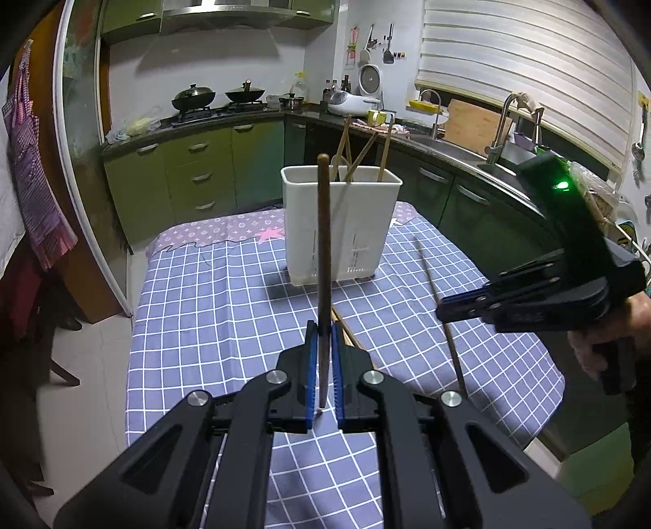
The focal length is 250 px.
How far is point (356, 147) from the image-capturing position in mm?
1134

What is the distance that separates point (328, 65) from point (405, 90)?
76.3 centimetres

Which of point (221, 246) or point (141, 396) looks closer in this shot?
point (141, 396)

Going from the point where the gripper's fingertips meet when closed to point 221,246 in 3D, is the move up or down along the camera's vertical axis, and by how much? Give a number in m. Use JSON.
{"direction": "up", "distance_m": 0.073}

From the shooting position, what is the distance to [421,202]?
95.9 centimetres

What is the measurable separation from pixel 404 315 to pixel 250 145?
1.647 metres

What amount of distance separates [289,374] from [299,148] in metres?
1.707

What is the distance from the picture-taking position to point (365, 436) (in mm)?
208

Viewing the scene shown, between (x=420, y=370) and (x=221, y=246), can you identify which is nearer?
(x=420, y=370)

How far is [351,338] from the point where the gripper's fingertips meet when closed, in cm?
18.1

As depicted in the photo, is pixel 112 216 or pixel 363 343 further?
pixel 112 216

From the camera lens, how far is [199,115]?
1.344 m

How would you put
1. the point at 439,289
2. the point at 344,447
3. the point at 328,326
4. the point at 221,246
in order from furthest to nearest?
the point at 221,246
the point at 439,289
the point at 344,447
the point at 328,326

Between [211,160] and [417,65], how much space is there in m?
1.534

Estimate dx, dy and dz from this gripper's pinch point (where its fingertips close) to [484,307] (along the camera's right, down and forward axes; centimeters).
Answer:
(11.6, -0.6, 2.0)

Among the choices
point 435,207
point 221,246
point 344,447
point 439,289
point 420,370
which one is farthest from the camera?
point 435,207

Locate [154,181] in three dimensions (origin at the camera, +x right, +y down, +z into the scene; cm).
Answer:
(-108.5, -55.6, 127.4)

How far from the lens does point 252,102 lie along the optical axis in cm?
155.2

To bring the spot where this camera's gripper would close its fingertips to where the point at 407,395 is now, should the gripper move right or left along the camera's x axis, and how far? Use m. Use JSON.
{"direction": "right", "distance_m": 0.027}

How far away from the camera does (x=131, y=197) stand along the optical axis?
4.025 ft

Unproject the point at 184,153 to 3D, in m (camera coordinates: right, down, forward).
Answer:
(-0.884, -0.727, 1.300)

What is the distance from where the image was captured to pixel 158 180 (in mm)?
1291

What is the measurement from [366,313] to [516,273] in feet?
0.671

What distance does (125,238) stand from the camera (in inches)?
54.16

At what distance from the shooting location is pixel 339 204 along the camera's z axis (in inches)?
11.29

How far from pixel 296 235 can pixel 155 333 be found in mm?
233

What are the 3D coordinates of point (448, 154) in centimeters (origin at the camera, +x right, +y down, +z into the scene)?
(51.9, -46.6, 86.6)
